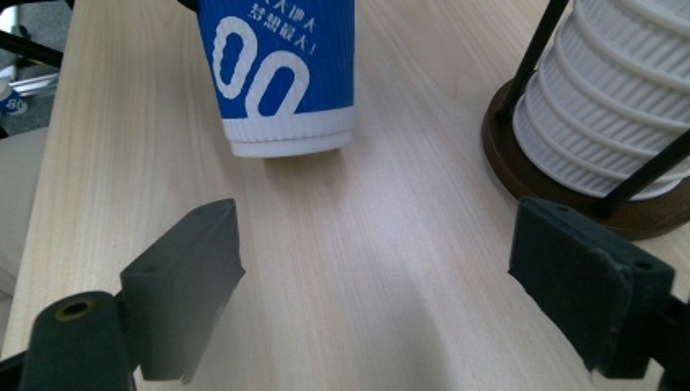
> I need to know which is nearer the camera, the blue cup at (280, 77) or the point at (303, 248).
blue cup at (280, 77)
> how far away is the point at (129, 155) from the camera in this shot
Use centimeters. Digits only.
19.3
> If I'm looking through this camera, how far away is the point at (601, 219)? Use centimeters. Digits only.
15.5
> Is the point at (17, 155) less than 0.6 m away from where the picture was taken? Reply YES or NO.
YES
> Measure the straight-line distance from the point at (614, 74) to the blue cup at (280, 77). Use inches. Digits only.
4.7
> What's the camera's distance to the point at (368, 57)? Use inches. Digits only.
9.1
